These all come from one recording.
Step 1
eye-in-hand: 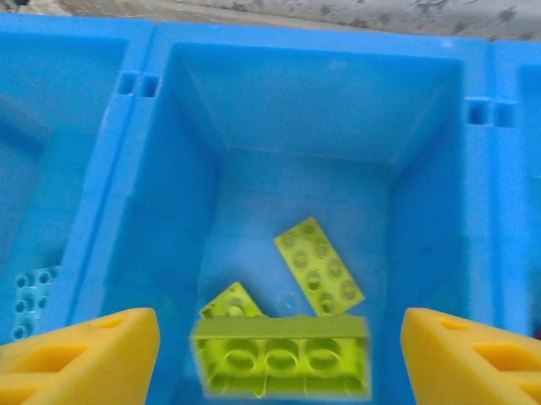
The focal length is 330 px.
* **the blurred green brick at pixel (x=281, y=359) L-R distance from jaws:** Right by 1 mm.
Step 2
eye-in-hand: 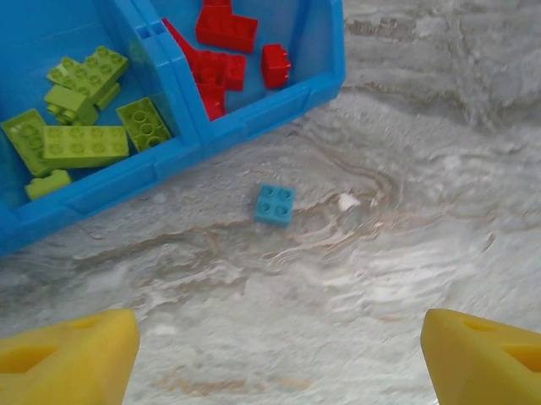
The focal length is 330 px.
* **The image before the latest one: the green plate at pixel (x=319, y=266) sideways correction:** Right by 27 mm.
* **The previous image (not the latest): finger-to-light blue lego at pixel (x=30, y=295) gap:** 211 mm.
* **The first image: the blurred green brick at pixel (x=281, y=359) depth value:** 109 mm.
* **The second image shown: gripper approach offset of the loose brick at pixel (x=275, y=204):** 199 mm.
